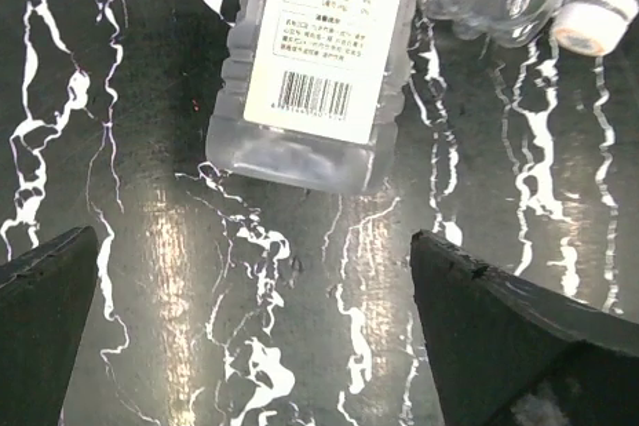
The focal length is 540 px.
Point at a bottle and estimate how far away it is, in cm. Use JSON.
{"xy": [316, 71], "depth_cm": 21.1}
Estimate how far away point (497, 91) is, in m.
0.296
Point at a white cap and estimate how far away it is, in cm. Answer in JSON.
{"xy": [591, 24], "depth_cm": 25.0}
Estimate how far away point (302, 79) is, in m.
0.211
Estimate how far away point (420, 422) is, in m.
0.319
